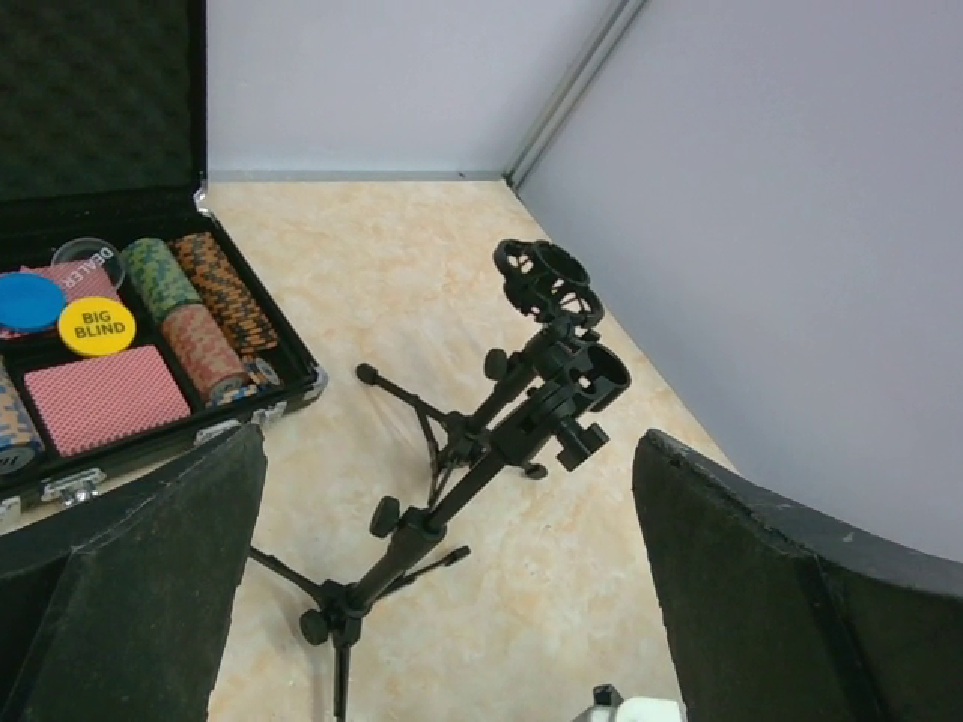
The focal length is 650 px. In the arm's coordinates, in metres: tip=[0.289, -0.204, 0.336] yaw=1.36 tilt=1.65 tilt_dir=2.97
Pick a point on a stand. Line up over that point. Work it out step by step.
Stand: at (562, 360)
Where the gripper would land: below the picture
Error right in the picture ≈ 0.084 m
Error up in the picture ≈ 0.113 m
Picture right, in the arm's axes = (cos(yaw), sin(yaw)) = (cos(1.36), sin(1.36)) = (0.209, 0.978)
Picture up, in the arm's axes = (-sin(yaw), cos(yaw)) = (-0.978, 0.209)
Move = error right × picture right + error up × picture up = 0.084 × (0.209, 0.978) + 0.113 × (-0.978, 0.209) = (-0.093, 0.106) m
Goal = tip + move = (0.289, -0.204) + (-0.093, 0.106) = (0.196, -0.098) m
Distance to move = √((-0.093)² + 0.106²) = 0.141 m
Lined up to begin with (within 0.02 m)? 0.141 ≥ 0.02, so no
